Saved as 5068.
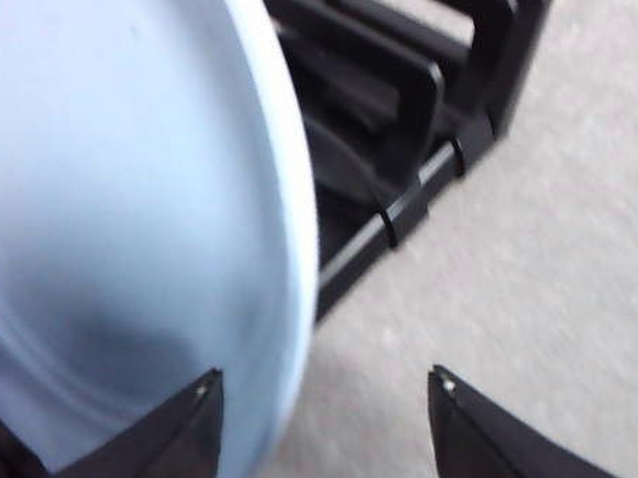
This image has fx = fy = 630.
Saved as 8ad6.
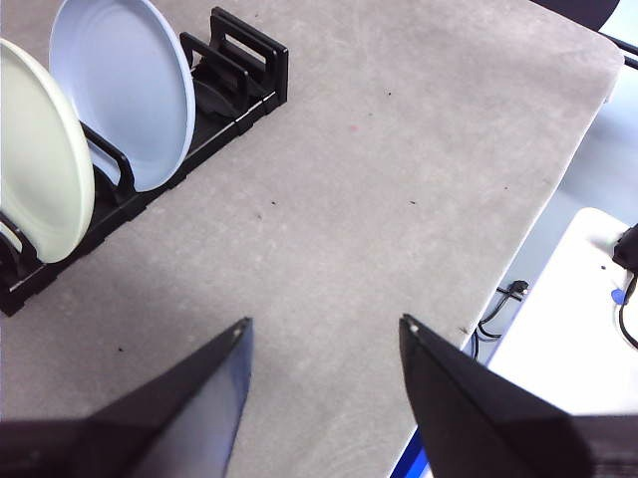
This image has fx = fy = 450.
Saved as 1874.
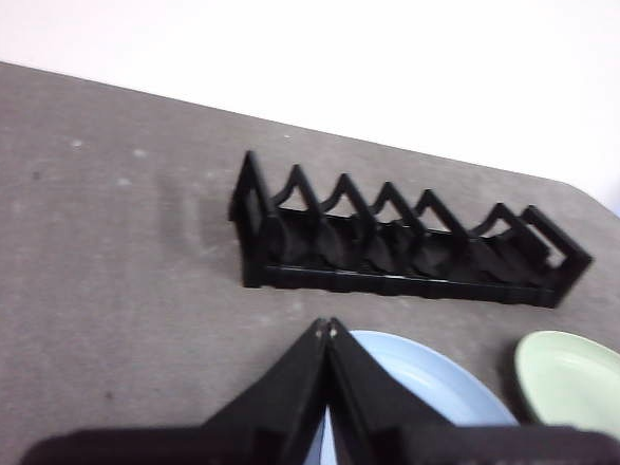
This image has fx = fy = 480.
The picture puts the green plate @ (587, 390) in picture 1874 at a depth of 46.3 cm.
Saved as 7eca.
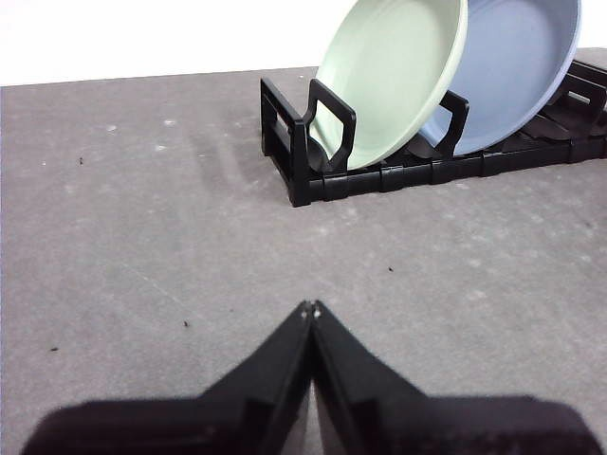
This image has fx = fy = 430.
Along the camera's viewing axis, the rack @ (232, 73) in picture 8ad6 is 53.3 cm out.
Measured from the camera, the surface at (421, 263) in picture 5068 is 26.9 cm away.
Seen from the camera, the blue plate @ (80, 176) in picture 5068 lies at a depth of 17.6 cm.
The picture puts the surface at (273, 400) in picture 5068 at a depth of 13.5 cm.
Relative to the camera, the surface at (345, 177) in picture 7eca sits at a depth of 38.8 cm.
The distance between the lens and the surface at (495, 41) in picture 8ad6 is 71.9 cm.
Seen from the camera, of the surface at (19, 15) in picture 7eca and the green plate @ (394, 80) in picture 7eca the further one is the surface at (19, 15) in picture 7eca.
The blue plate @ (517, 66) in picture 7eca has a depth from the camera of 41.3 cm.
